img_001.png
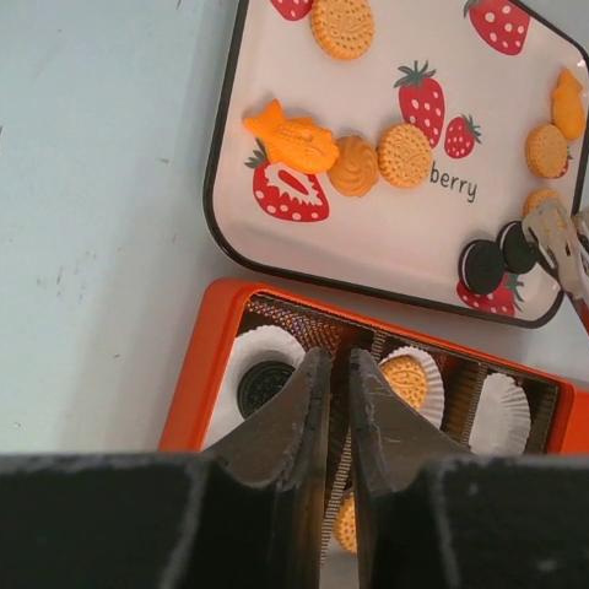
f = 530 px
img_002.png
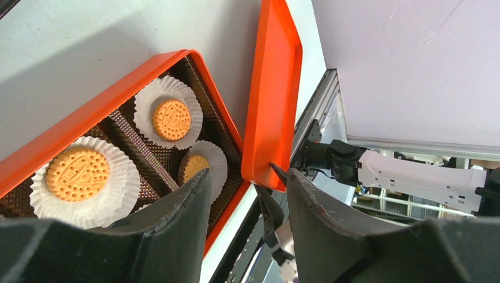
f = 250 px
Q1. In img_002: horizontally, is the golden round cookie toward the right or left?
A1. left

